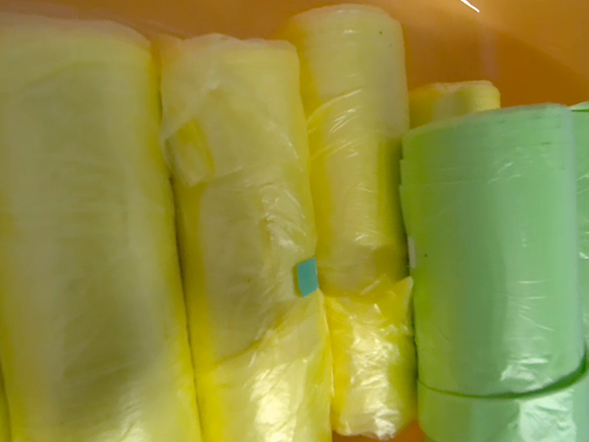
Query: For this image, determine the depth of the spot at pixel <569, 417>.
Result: 12.2 cm
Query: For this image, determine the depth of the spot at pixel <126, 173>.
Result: 10.4 cm
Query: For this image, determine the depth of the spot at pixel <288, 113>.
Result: 12.6 cm
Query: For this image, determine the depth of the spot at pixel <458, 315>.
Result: 12.6 cm
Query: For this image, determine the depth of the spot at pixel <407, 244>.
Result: 15.0 cm
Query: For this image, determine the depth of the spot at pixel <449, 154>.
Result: 12.0 cm
